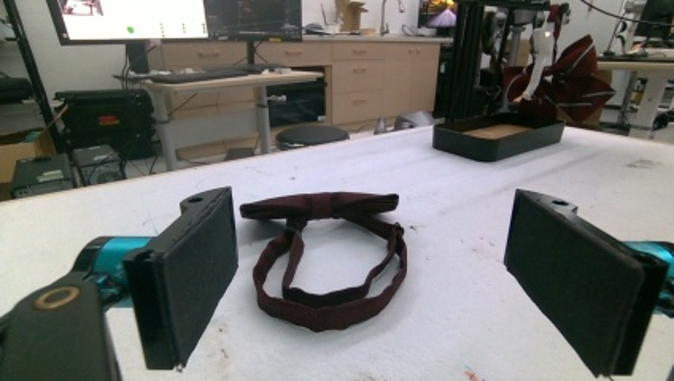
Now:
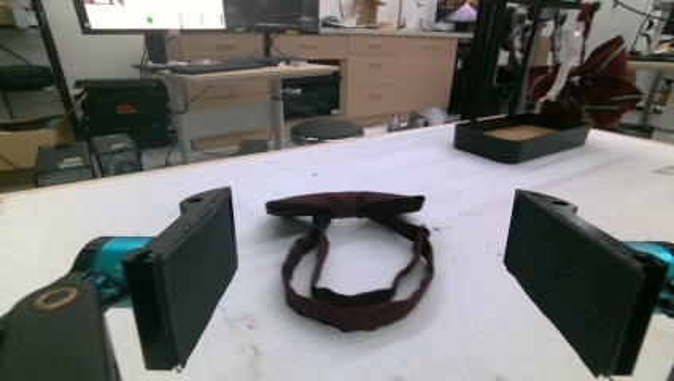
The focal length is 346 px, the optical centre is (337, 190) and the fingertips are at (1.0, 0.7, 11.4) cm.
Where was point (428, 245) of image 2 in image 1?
[401, 242]
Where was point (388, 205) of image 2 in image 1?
[363, 205]
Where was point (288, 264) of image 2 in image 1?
[260, 266]
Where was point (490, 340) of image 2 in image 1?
[461, 334]
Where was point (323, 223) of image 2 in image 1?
[298, 224]
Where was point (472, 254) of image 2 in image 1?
[447, 251]
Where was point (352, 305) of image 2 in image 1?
[323, 304]
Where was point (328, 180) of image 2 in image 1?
[306, 182]
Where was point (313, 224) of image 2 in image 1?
[287, 226]
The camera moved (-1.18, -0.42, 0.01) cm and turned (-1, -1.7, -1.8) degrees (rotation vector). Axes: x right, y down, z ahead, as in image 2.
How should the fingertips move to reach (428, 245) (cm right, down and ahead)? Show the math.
Same point in image 1: (401, 242)
Lens distortion: small
Corrected for the turn = (401, 242) rotated by (1, 1.7, 1.8) degrees = (410, 238)
Parallax in x = 410 - 428 = -18 px
Pixels from centre = 410 - 337 = 73 px
Depth = (focal length · move right - pixels from centre · move ahead) / parallax = (346 · (-1.18) - 73 · 0.01) / (-18) = (-408.28 - 0.73) / (-18) = -409.01 / (-18) = 22.7 cm
Right of the camera = (x - centre x) · depth / focal length = (428 - 337) · 22.7 / 346 = 6.0 cm
Down from the camera = (y - centre y) · depth / focal length = (245 - 190) · 22.7 / 346 = 3.6 cm
From the fingertips = (right, down, depth) - fingertips = (6.0, 3.6, 22.7) - (1.0, 0.7, 11.4) = (5.0, 2.9, 11.3) cm
Would closing now pinch that exact spot? no
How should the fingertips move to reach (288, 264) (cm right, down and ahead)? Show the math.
Same point in image 1: (260, 266)
Lens distortion: small
Corrected for the turn = (260, 266) rotated by (1, 1.7, 1.8) degrees = (269, 257)
Parallax in x = 269 - 288 = -19 px
Pixels from centre = 269 - 337 = -68 px
Depth = (focal length · move right - pixels from centre · move ahead) / parallax = (346 · (-1.18) - (-68) · 0.01) / (-19) = (-408.28 - (-0.68)) / (-19) = -407.6 / (-19) = 21.5 cm
Right of the camera = (x - centre x) · depth / focal length = (288 - 337) · 21.5 / 346 = -3.0 cm
Down from the camera = (y - centre y) · depth / focal length = (264 - 190) · 21.5 / 346 = 4.6 cm
From the fingertips = (right, down, depth) - fingertips = (-3.0, 4.6, 21.5) - (1.0, 0.7, 11.4) = (-4.0, 3.9, 10.1) cm
Would closing now pinch that exact spot? no
